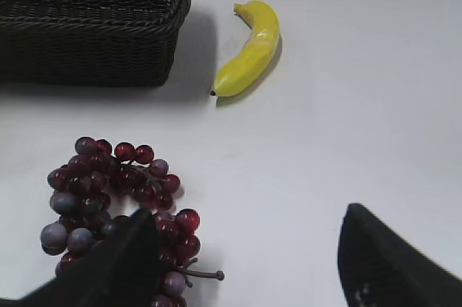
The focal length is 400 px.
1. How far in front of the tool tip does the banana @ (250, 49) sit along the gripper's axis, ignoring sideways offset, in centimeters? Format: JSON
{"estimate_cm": 37.4}
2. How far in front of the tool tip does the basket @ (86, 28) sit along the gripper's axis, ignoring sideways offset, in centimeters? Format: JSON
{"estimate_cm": 27.9}
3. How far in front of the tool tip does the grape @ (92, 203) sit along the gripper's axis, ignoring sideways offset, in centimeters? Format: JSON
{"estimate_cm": 17.7}
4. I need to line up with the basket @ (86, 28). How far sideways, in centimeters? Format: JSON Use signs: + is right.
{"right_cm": -14.2}
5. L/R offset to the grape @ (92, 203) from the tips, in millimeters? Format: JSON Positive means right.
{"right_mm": -122}
